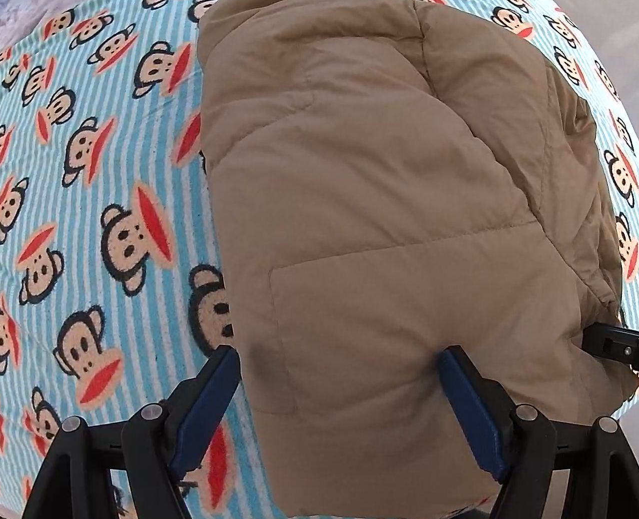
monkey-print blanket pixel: (85, 204)
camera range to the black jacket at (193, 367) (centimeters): can't see any black jacket
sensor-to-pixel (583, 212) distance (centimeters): 12.2
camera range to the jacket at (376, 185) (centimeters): 11.9
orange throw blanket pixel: no orange throw blanket in this image
